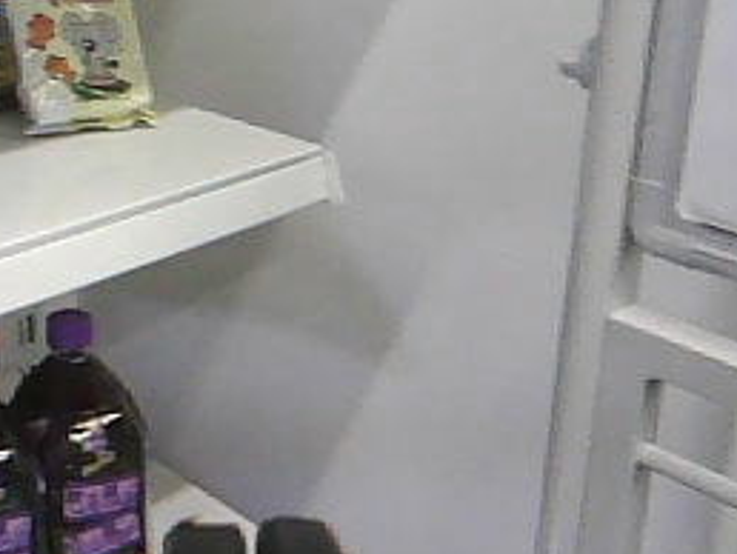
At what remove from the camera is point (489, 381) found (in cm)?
112.3

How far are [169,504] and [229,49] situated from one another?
0.402 m

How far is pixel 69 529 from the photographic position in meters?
0.889

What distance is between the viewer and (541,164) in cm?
103.5

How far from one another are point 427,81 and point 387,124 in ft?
0.186

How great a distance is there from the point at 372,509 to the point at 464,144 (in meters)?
0.361

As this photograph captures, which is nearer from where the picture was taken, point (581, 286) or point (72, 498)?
point (581, 286)

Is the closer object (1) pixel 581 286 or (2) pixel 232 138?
(1) pixel 581 286

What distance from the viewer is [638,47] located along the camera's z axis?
55.6 cm

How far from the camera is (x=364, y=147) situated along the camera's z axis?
1144 millimetres

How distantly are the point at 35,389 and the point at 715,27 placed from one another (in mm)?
517

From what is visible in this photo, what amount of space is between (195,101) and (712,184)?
2.519 ft

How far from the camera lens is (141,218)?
81.2 centimetres

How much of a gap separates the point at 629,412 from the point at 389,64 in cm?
54.1

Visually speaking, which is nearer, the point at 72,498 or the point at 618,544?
the point at 618,544

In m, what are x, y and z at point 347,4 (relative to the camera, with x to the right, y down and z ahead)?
(-0.016, -0.215, 1.113)

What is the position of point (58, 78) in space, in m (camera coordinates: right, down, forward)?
(-0.200, -0.129, 0.903)

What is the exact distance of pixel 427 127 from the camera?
109.5 cm

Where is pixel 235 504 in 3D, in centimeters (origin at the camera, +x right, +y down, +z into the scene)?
(-12.9, 22.3, 138.6)

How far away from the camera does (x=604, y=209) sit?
1.925 feet

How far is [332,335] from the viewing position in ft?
4.028
